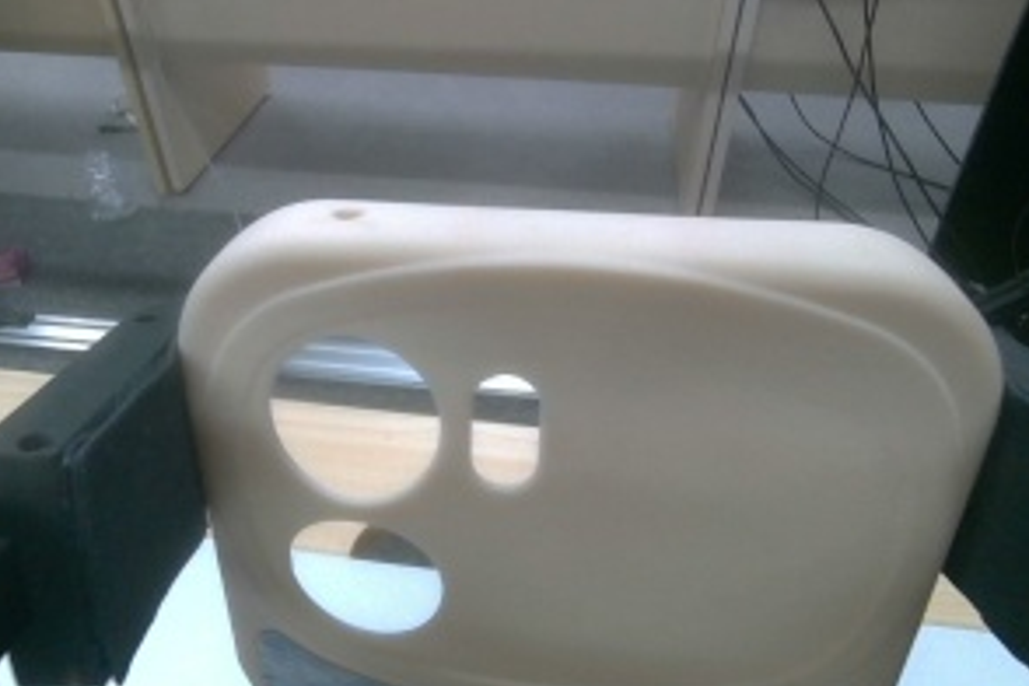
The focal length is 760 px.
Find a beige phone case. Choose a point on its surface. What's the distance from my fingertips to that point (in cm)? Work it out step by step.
Where the fingertips would meet: at (532, 321), depth ≈ 11.2 cm
Beige phone case: at (586, 449), depth ≈ 7.6 cm
Ahead = object depth - fingertip depth = 7.6 - 11.2 = -3.6 cm
Right of the fingertips ≈ 0.3 cm
Down from the fingertips ≈ 1.1 cm
Distance = √(ahead² + right² + down²) = √((-3.6)² + 0.3² + 1.1²) = 3.8 cm
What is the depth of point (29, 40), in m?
1.58
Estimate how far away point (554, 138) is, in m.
1.99
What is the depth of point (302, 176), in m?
1.83
